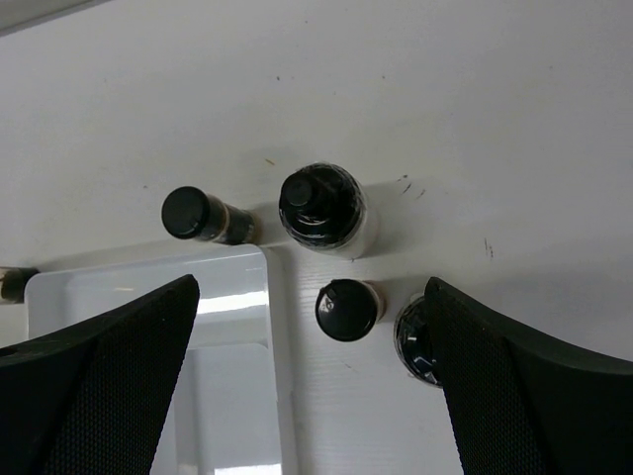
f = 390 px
Input: The spot at pixel (x=548, y=215) is how far from the camera?
[1] 32.7 cm
[2] 65.9 cm
Output: 1
Input: What is the depth value of the spot at pixel (x=445, y=412)?
[1] 32.7 cm
[2] 66.3 cm
Output: 1
Input: The spot at pixel (x=36, y=41) — depth?
[1] 27.8 cm
[2] 49.7 cm
Output: 2
Input: What is the direct line distance between the spot at pixel (x=548, y=215) and the spot at pixel (x=336, y=410)?
[1] 47.5 cm
[2] 25.1 cm
Output: 2
